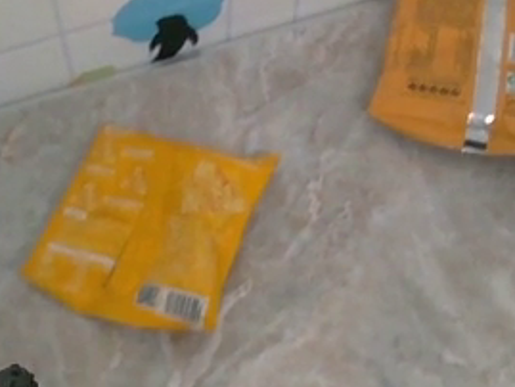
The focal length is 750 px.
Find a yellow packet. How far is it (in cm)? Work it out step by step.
Position in the image: (150, 228)
Opposite edges: (110, 320), (179, 140)
Apparent span = √((179 - 110)² + (320 - 140)²) = 193 px
True span ≈ 12.9 cm
Depth = focal length · true span / apparent span = 750 · 12.9 / 193 = 50.1 cm
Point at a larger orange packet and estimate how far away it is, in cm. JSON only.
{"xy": [483, 56], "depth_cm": 56.2}
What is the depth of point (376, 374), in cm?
45.8
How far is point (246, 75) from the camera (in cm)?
58.6
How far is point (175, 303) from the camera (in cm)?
45.9
